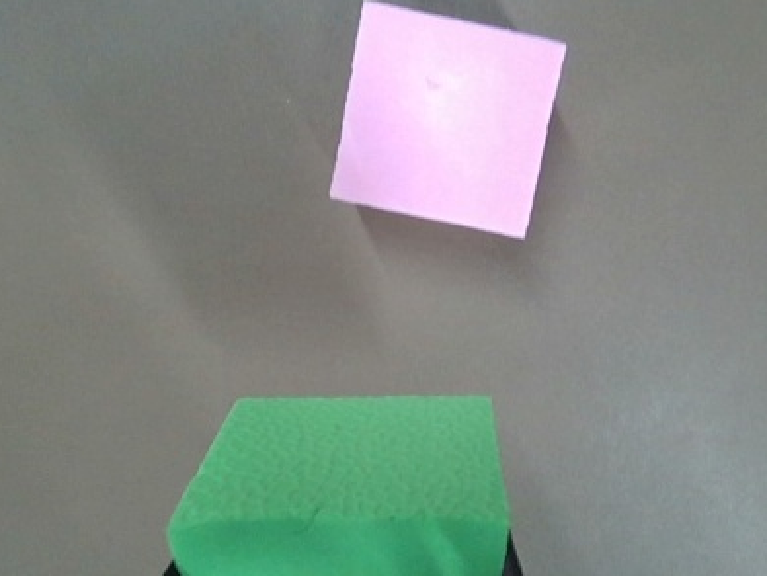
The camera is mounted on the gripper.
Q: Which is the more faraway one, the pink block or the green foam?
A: the pink block
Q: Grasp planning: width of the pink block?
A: approximately 61 millimeters
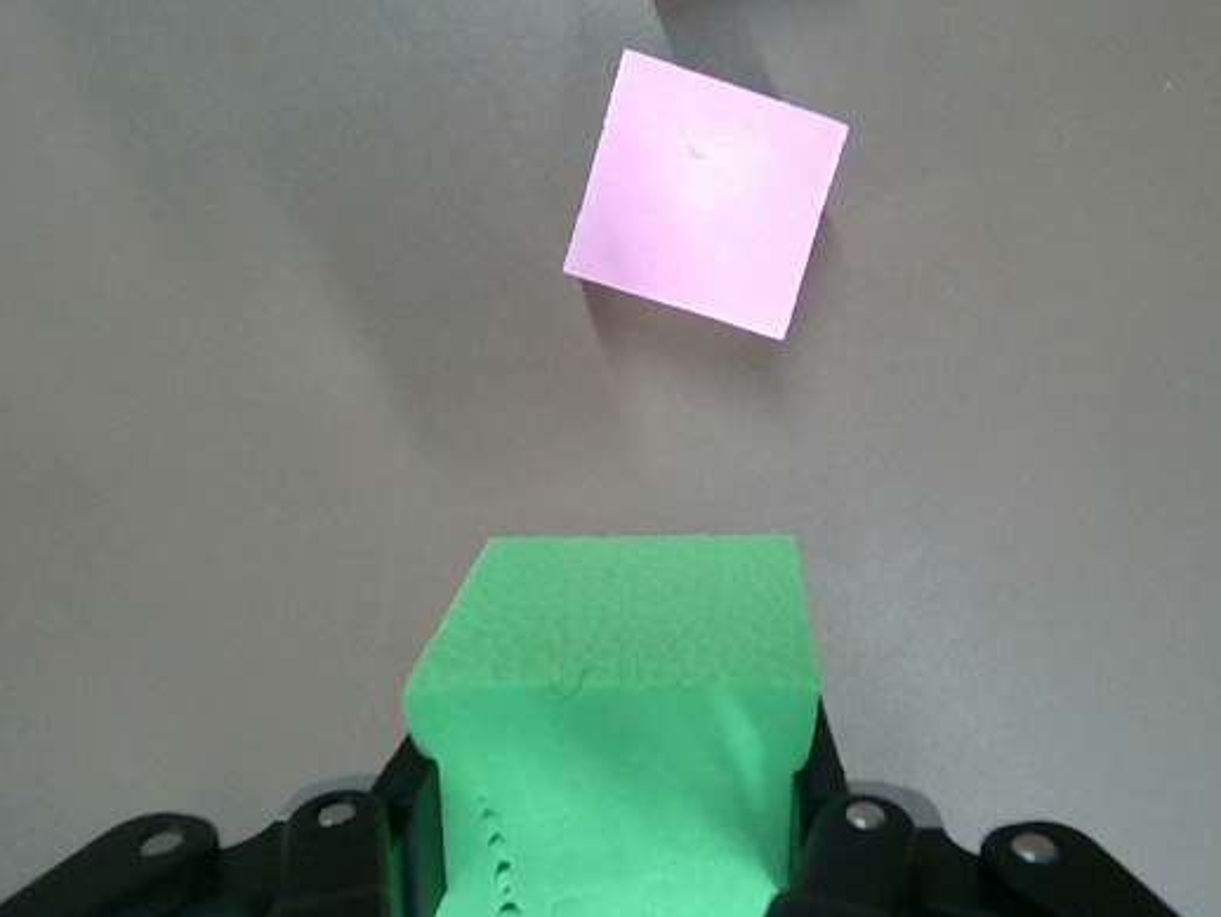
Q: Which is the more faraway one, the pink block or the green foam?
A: the pink block
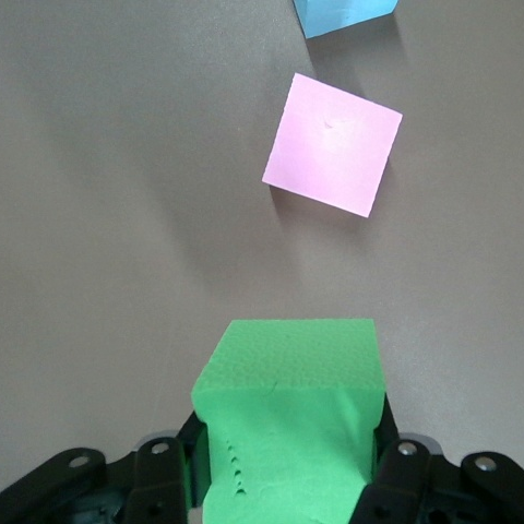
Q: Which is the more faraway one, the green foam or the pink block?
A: the pink block
